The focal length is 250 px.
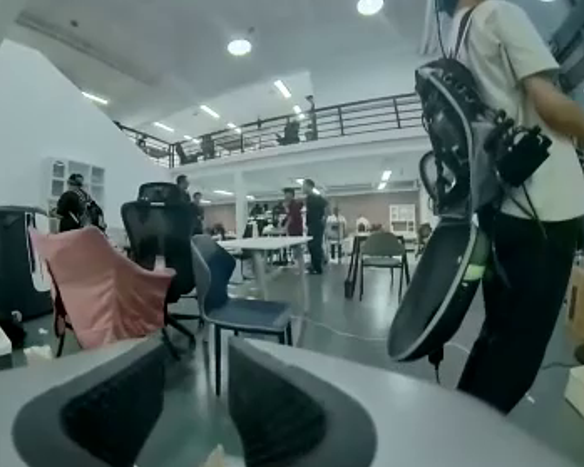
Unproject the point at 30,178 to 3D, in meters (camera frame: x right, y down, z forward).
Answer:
(-3.130, -0.676, 1.951)

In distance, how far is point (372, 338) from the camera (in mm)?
1965

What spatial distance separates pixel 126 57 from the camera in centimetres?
477.9

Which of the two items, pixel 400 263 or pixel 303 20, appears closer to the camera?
pixel 400 263

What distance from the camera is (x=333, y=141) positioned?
5.537m

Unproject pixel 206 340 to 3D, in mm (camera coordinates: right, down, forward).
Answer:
(-585, 808, 1733)

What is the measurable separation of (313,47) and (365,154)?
9.799ft

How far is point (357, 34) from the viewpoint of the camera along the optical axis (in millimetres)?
5231

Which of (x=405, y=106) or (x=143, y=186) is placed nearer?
(x=143, y=186)

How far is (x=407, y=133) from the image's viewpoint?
17.006 ft

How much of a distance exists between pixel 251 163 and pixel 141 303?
5391 millimetres

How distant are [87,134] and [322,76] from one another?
5.462 meters

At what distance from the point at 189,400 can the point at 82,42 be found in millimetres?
7631

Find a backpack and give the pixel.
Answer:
[491,111]

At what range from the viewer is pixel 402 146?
17.400 ft

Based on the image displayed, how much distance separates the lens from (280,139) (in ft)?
20.173

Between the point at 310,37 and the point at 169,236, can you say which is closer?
the point at 169,236

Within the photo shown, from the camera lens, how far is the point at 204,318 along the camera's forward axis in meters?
1.124
